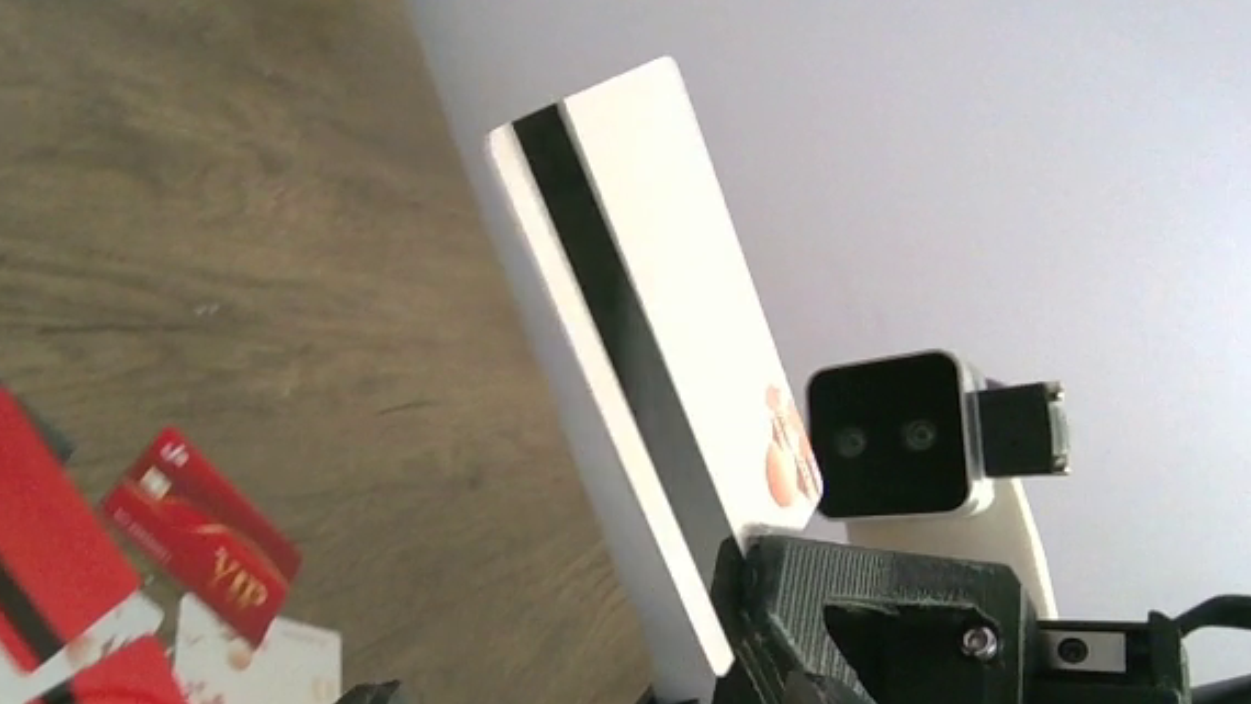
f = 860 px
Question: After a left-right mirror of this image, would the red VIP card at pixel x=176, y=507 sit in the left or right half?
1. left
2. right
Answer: 2

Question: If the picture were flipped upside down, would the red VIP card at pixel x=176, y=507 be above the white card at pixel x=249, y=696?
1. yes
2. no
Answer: 2

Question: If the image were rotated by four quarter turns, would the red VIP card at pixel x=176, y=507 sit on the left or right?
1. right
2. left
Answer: 2

